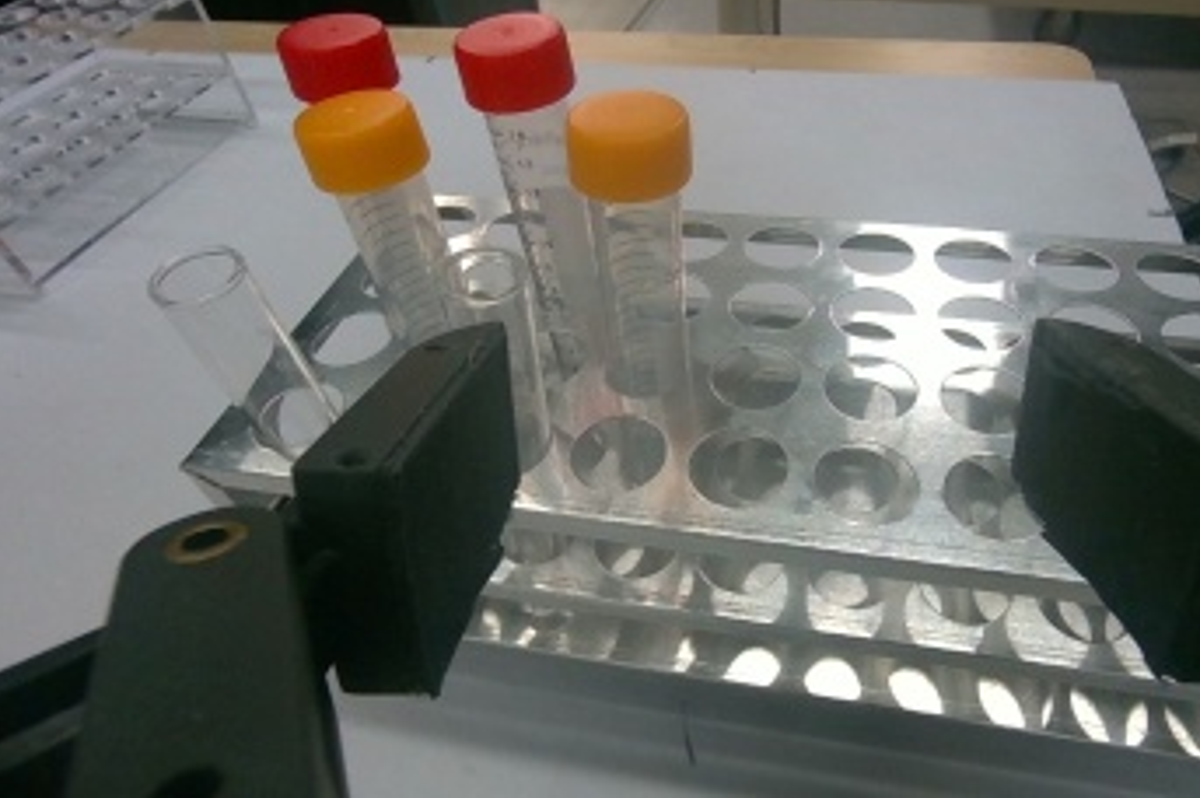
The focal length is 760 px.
| the red cap at column 516, row 68–the orange cap at column 627, row 124 distance | 3 cm |
| width of the orange cap at column 627, row 124 | 2 cm |
| the red cap at column 516, row 68 breadth | 2 cm |
| viewer distance to the orange cap at column 627, row 124 | 12 cm |
